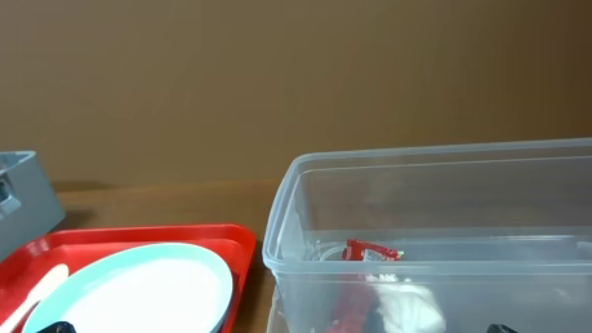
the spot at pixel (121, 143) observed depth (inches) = 25.0
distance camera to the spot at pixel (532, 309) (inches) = 9.6
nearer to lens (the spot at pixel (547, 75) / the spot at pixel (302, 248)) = spot at pixel (302, 248)
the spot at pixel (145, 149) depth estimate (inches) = 25.0
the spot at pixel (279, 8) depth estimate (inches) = 21.2
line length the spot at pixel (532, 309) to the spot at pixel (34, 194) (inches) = 22.3
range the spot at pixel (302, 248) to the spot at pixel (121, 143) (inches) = 15.2
